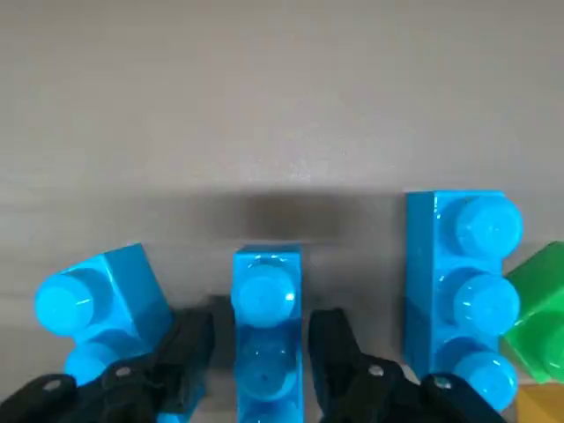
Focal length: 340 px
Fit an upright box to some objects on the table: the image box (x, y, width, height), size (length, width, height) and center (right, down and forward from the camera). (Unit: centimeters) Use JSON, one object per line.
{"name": "blue toy building block", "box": [35, 244, 138, 141], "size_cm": [5.0, 2.9, 5.6], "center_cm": [-8.4, 4.7, 17.0]}

